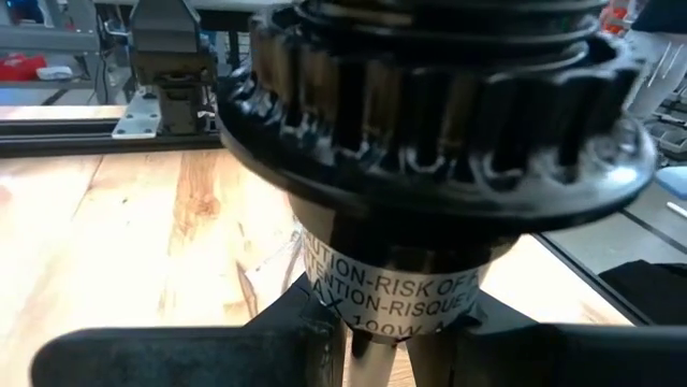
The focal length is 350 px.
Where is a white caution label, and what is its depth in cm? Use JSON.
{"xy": [397, 304], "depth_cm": 5.8}
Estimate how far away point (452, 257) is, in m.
0.051
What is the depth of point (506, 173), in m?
0.044
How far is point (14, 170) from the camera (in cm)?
35.0
